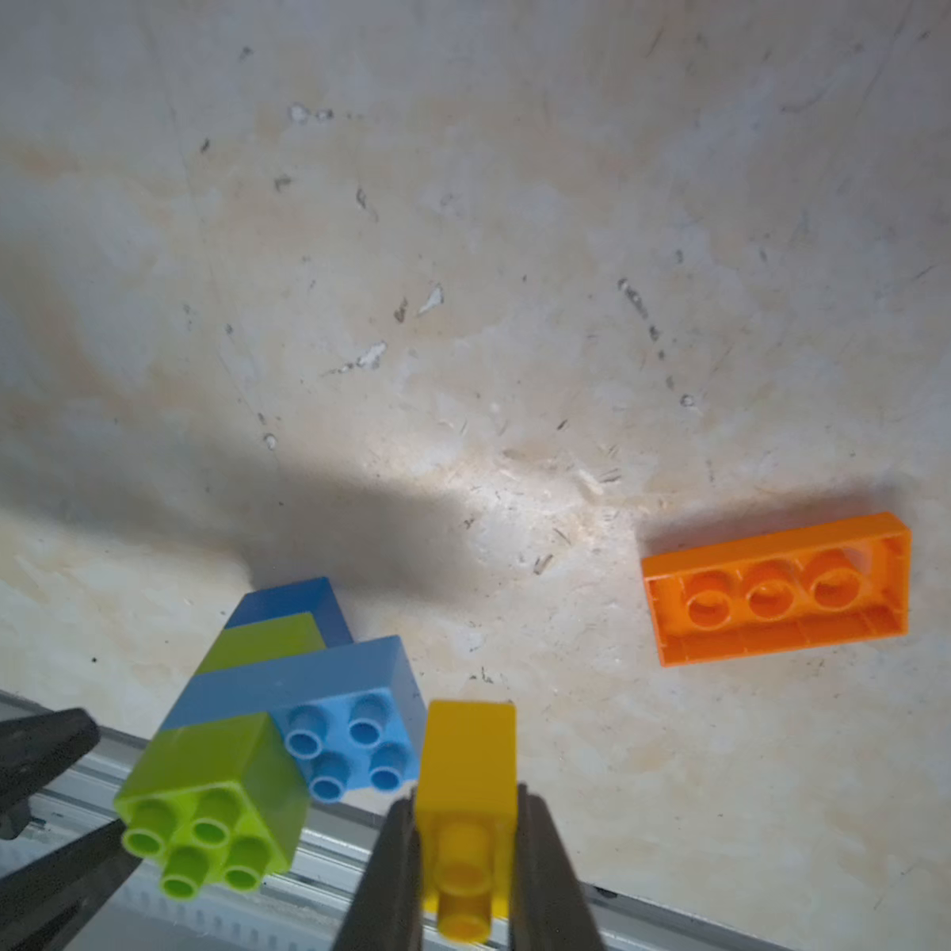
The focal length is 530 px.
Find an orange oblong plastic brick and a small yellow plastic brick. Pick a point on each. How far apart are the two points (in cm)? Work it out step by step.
Orange oblong plastic brick: pixel (796, 589), depth ~ 14.6 cm
Small yellow plastic brick: pixel (468, 770), depth ~ 8.3 cm
Difference in the image plane ~ 9.1 cm
Depth difference = 14.6 - 8.3 = 6.3 cm
Distance = sqrt(difference in the image plane**2 + depth difference**2) = sqrt(9.1**2 + 6.3**2) = 11.1 cm
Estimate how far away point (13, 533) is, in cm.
20.2
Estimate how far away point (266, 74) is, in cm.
12.2
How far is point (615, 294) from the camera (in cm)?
13.1
